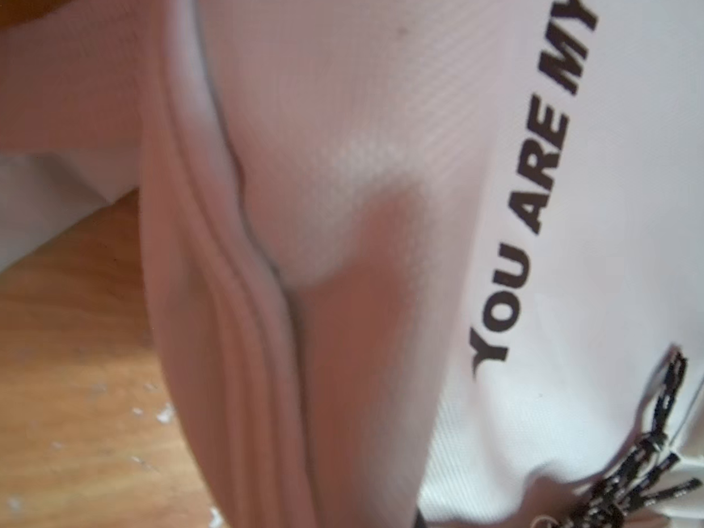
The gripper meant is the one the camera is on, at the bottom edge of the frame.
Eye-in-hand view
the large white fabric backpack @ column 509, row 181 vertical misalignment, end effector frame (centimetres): 6 up
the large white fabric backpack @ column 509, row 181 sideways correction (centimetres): 6 to the right
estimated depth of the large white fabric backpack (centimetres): 13
